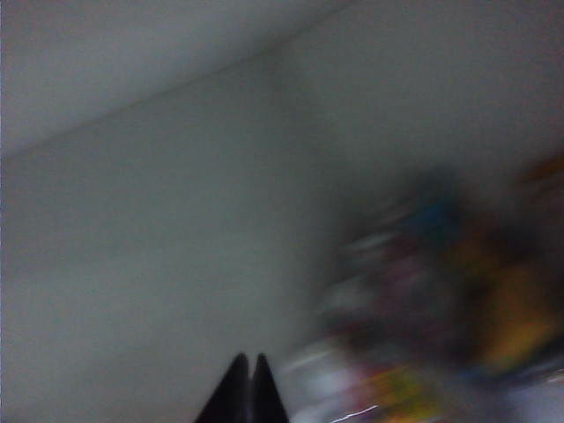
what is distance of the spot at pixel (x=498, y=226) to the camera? Approximately 0.486 m.
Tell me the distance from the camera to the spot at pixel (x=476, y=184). Approximately 0.494 m.
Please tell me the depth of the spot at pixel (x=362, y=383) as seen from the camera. Approximately 0.313 m.
